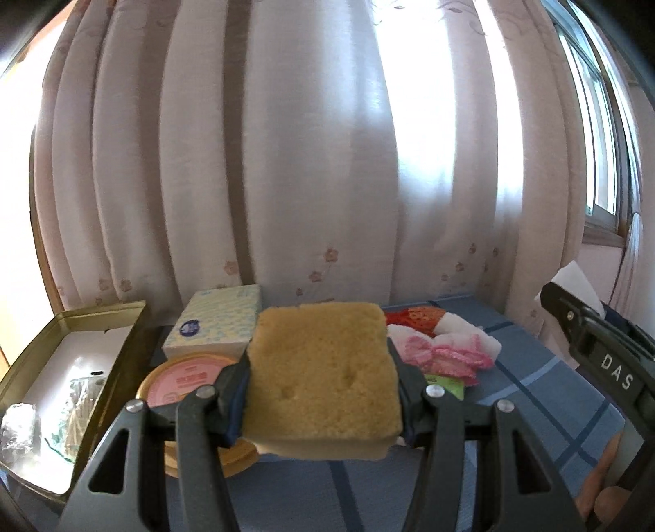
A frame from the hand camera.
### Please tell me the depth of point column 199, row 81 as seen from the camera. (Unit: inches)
Around 7.5 in.

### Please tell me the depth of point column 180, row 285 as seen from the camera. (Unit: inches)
Around 11.8 in.

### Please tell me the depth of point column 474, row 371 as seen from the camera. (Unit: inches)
Around 7.4 in.

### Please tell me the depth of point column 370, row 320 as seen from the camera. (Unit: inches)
Around 3.9 in.

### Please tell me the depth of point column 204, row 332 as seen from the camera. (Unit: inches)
Around 8.4 in.

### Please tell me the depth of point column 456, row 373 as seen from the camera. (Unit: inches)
Around 7.3 in.

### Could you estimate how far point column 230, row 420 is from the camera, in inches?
It's about 2.6 in away.

